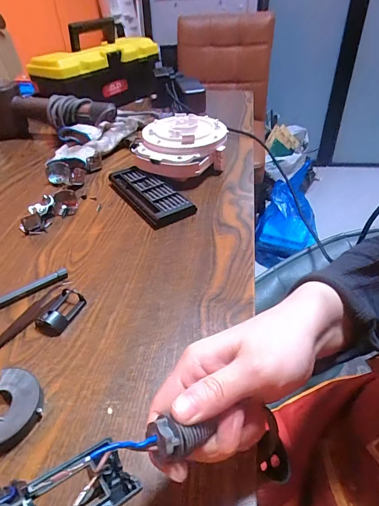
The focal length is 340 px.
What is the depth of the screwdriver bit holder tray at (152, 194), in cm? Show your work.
Opposite edges: (119, 170), (179, 220)
Real span ≈ 11.9 cm
Span in the image = sqrt((179 - 119)^2 + (220 - 170)^2) = 78 px
Depth = focal length * real span / span in the image = 340 * 11.9 / 78 = 51.9 cm
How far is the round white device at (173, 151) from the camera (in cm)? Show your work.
Opposite edges: (132, 148), (224, 148)
Real span ≈ 15.8 cm
Span in the image = 224 - 132 = 92 px
Depth = focal length * real span / span in the image = 340 * 15.8 / 92 = 58.4 cm
